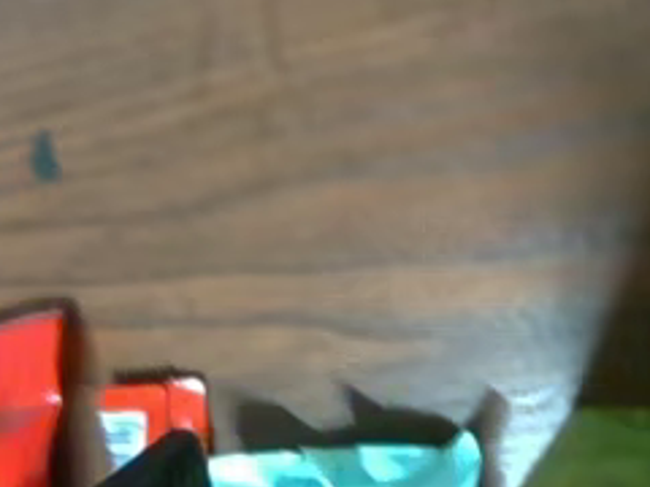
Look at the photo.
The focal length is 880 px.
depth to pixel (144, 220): 27.5 cm
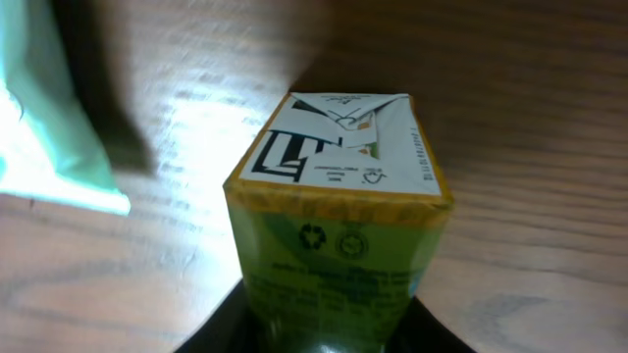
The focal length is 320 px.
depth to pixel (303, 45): 9.2 cm
